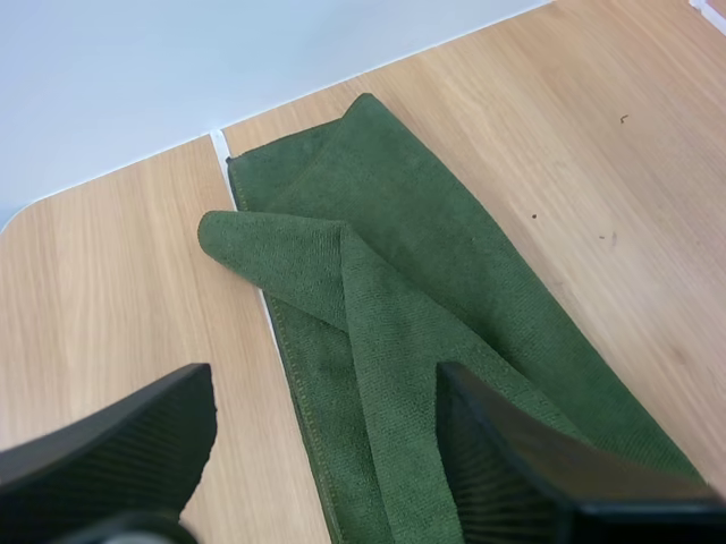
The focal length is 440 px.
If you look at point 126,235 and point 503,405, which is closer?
point 503,405

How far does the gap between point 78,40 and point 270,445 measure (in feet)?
0.994

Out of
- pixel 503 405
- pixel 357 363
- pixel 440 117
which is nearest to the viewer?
pixel 503 405

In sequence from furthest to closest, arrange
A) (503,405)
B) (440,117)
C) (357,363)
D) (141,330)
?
(440,117) > (141,330) > (357,363) > (503,405)

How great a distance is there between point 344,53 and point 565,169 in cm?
21.1

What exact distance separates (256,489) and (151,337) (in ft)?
0.458

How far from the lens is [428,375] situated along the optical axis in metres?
0.286

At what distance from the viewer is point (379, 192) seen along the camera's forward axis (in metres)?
0.355

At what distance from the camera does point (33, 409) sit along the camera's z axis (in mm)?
324

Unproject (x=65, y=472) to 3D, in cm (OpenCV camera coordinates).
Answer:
(-4.8, 3.2, 6.9)

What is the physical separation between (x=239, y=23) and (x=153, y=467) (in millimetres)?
329

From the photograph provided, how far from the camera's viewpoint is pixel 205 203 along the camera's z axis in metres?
0.375

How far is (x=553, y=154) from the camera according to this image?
35.0 cm

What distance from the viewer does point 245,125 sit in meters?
0.403

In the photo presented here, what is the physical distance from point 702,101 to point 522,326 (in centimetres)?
24.8

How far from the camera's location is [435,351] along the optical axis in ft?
0.948

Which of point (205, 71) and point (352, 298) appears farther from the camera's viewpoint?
point (205, 71)

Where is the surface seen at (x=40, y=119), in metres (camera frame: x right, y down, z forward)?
(-0.253, -0.115, 0.335)

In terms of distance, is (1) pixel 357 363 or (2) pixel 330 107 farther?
(2) pixel 330 107

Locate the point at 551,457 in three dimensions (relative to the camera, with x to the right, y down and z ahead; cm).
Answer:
(2.9, 3.0, 6.9)

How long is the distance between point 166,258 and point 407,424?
0.232 meters

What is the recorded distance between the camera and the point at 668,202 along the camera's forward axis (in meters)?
0.322

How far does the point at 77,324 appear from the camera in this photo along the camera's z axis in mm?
347
